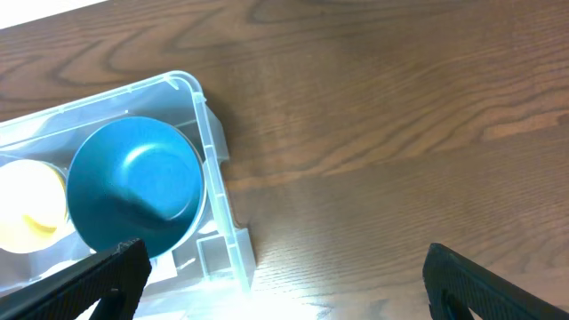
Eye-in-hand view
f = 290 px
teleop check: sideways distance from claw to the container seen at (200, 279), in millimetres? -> left by 118mm
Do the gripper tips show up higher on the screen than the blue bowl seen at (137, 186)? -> no
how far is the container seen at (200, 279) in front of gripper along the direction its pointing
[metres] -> 0.231m
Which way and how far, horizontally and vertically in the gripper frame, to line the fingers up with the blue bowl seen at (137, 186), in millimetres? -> left by 201mm, down by 127mm
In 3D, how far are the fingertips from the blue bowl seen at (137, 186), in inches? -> 14.2in
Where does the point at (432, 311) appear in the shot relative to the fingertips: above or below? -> below
